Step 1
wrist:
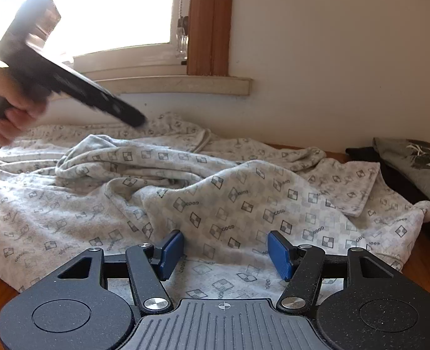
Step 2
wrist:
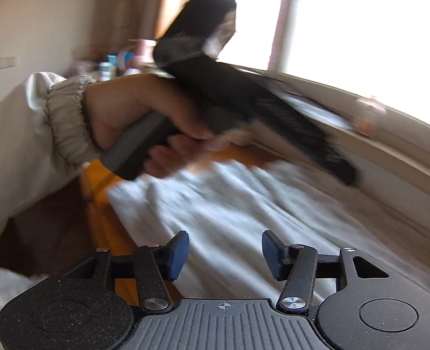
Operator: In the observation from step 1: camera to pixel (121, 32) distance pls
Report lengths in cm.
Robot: around 39.6 cm
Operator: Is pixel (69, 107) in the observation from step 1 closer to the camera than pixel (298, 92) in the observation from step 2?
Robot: yes
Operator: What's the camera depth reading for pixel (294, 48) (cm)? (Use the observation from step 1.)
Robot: around 31.2 cm
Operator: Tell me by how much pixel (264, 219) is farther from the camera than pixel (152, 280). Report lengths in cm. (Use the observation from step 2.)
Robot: around 17.2 cm
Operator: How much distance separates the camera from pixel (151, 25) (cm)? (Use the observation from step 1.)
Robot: around 39.3 cm
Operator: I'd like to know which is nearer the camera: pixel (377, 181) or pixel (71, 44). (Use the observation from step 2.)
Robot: pixel (377, 181)
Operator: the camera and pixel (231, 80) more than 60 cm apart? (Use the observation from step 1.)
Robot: no
